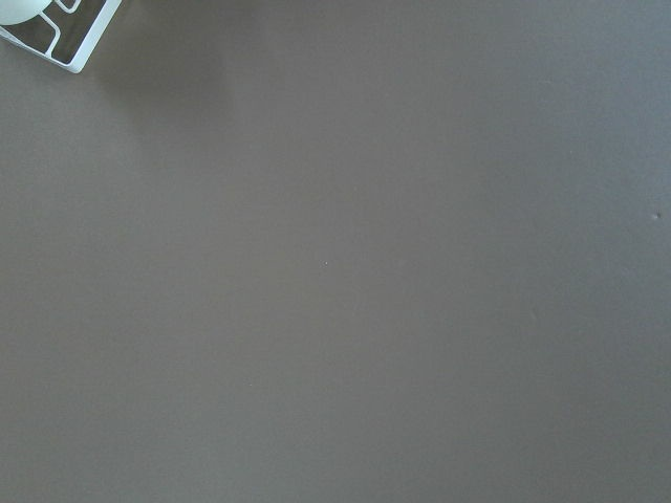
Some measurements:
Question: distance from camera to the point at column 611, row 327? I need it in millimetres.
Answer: 370 mm

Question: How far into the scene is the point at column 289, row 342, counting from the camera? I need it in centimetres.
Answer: 38.4 cm

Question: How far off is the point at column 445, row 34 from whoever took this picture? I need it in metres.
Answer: 0.402 m

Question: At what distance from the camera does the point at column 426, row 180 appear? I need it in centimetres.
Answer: 39.0 cm

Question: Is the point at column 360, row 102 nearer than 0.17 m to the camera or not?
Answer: No

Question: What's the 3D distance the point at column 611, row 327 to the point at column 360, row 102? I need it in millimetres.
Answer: 264 mm

